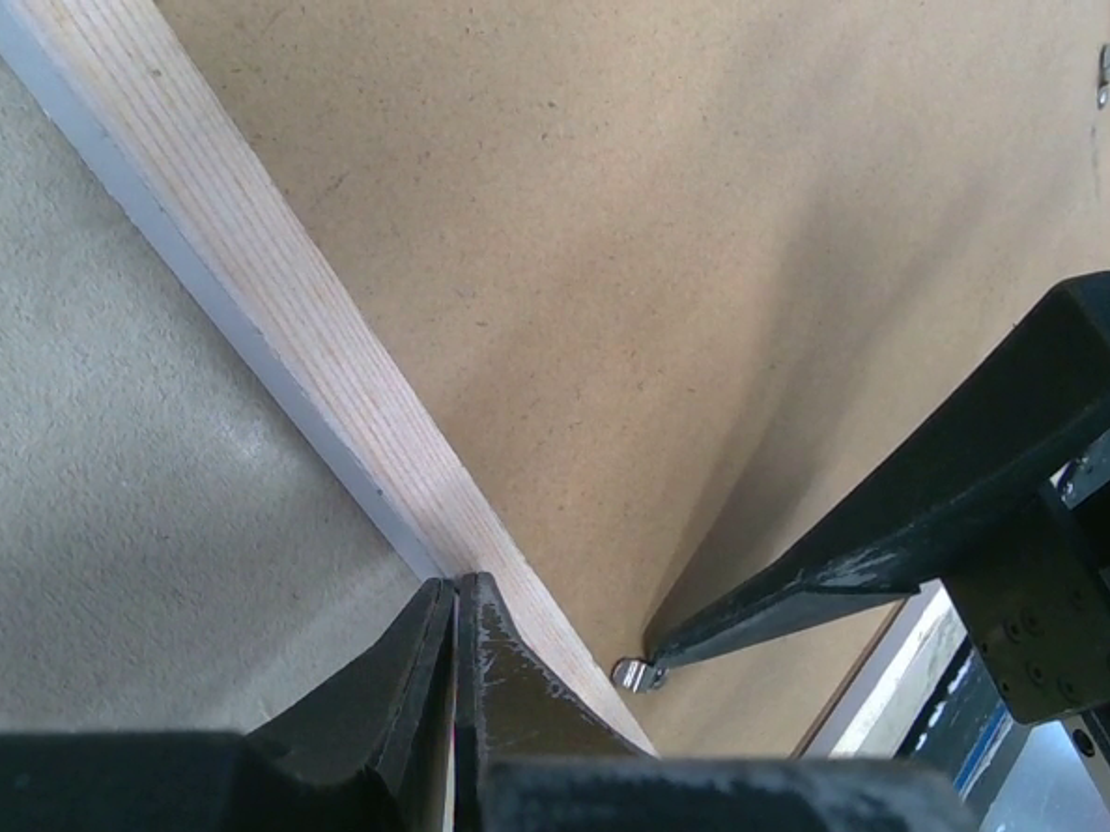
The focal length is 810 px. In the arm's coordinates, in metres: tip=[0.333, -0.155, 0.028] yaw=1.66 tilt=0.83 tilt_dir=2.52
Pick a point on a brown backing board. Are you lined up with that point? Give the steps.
Brown backing board: at (696, 219)
Spot straight below the gripper: (412, 564)
Offset right in the image ~ 0.068 m
Offset up in the image ~ 0.069 m
Image right, in the arm's axes = (cos(yaw), sin(yaw)) = (cos(1.66), sin(1.66)) = (-0.089, 0.996)
Image up, in the arm's axes = (-sin(yaw), cos(yaw)) = (-0.996, -0.089)
Move = offset right * image right + offset up * image up = 0.068 * (-0.089, 0.996) + 0.069 * (-0.996, -0.089) = (-0.075, 0.062) m
Goal = tip + move = (0.333, -0.155) + (-0.075, 0.062) = (0.258, -0.093) m
Distance to move = sqrt((-0.075)**2 + 0.062**2) = 0.097 m
Lined up (within 0.02 m)? 0.097 >= 0.02, so no
